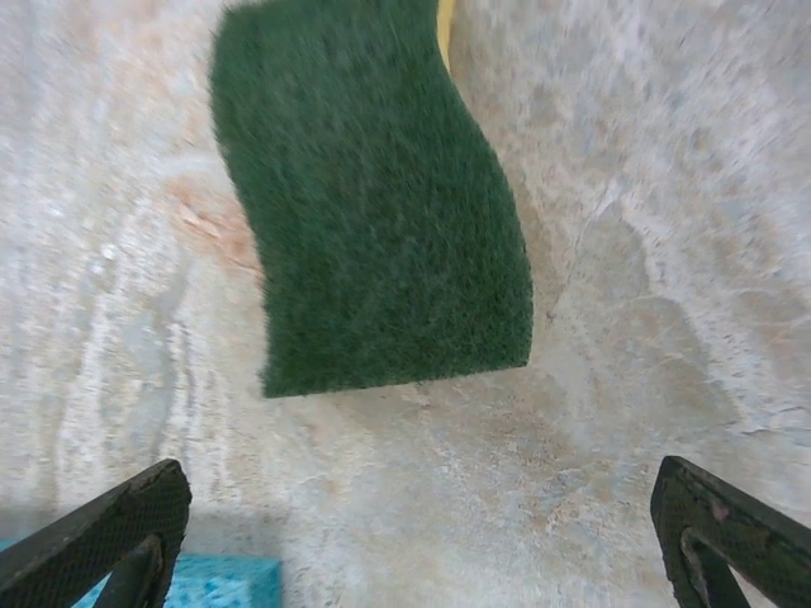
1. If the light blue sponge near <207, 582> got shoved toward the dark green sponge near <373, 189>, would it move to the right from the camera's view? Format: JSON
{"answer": "yes"}
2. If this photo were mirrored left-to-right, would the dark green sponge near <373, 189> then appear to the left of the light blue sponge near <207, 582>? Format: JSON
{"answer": "yes"}
